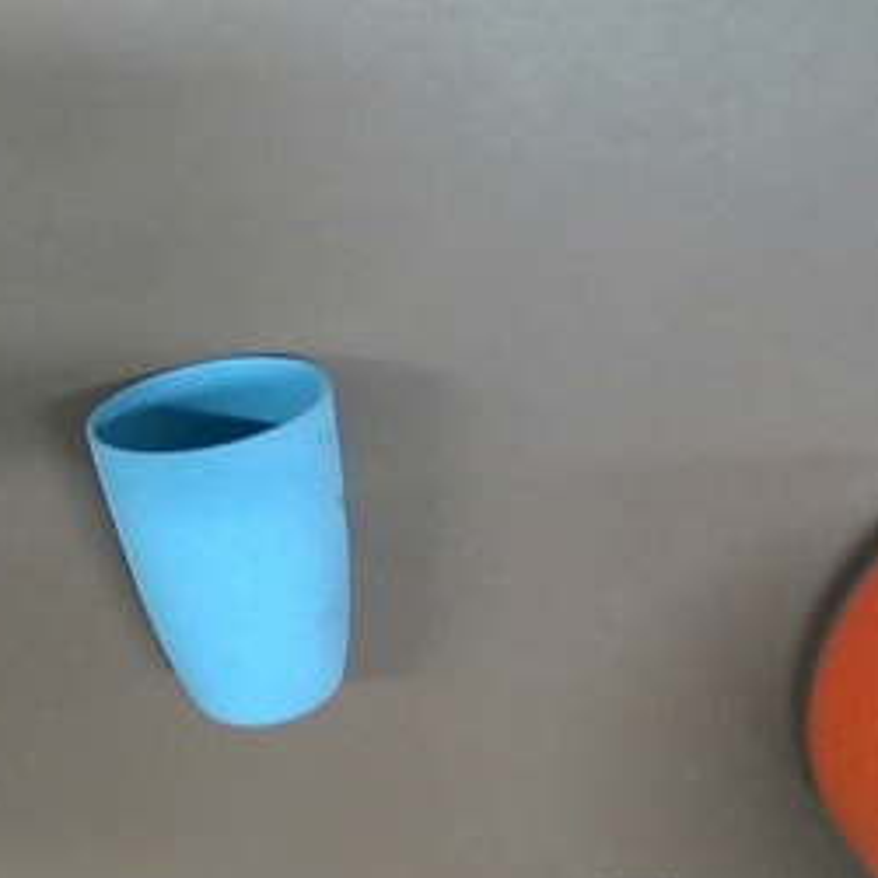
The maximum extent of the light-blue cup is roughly 12 centimeters.
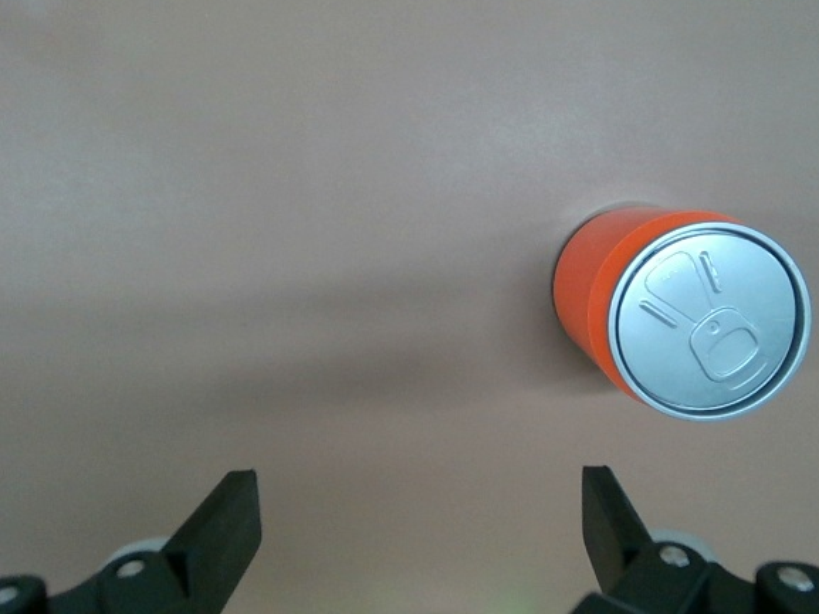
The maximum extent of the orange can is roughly 24 centimeters.
